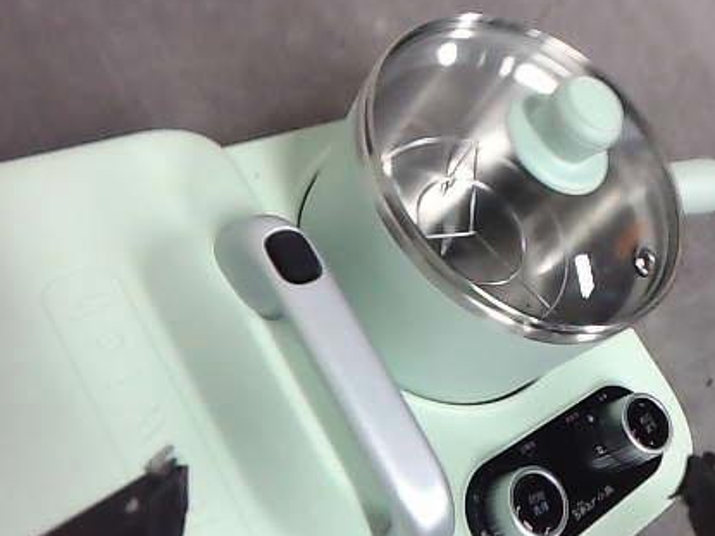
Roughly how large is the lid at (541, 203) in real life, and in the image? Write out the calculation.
True size ≈ 15.3 cm
Endpoints: (394, 44), (642, 312)
Size in the image = √((642 − 394)² + (312 − 44)²) = 365 px
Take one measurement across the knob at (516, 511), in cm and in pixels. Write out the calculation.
True size ≈ 3.6 cm
Endpoints: (489, 522), (565, 493)
Size in the image = √((565 − 489)² + (522 − 493)²) = 81 px
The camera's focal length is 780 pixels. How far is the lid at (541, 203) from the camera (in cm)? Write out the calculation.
Distance = focal length × true size ÷ size in the image = 780 × 15.3 ÷ 365 = 32.7 cm
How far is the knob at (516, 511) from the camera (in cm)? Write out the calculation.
Distance = focal length × true size ÷ size in the image = 780 × 3.6 ÷ 81 = 34.7 cm
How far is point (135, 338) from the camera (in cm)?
28.4
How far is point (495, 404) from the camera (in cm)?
38.0
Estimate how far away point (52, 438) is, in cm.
25.9
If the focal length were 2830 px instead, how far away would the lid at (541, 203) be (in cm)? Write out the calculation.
Distance = focal length × true size ÷ size in the image = 2830 × 15.3 ÷ 365 = 118.6 cm
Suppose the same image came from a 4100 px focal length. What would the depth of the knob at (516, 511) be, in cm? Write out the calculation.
Distance = focal length × true size ÷ size in the image = 4100 × 3.6 ÷ 81 = 182.2 cm
